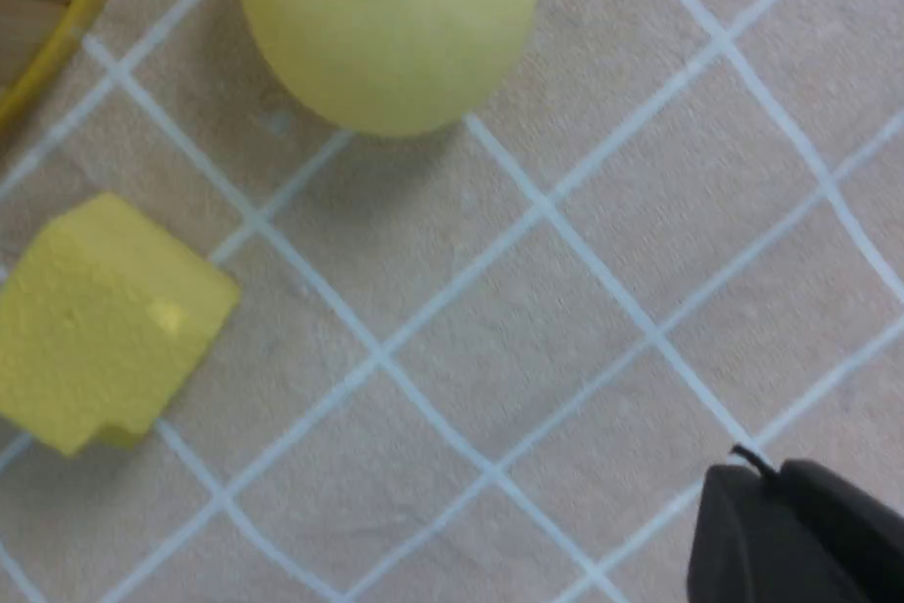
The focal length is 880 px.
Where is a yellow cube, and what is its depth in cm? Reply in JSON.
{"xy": [94, 335], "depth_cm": 16.1}
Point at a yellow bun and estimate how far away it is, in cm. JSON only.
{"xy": [386, 38], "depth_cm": 15.5}
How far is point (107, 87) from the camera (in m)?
0.189
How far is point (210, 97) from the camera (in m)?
0.191
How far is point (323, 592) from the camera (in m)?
0.215
